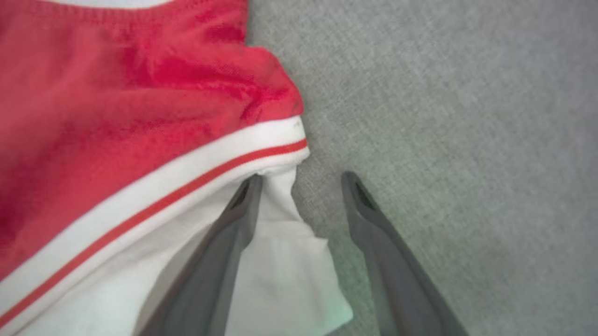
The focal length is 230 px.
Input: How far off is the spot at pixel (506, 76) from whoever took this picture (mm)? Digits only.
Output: 89
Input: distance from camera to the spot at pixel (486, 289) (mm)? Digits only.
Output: 102
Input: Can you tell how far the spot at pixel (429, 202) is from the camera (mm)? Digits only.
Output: 93
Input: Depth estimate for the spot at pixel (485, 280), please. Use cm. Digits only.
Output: 10.1
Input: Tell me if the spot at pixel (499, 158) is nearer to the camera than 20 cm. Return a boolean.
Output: True
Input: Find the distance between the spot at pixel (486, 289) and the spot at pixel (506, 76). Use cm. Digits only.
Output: 9.6
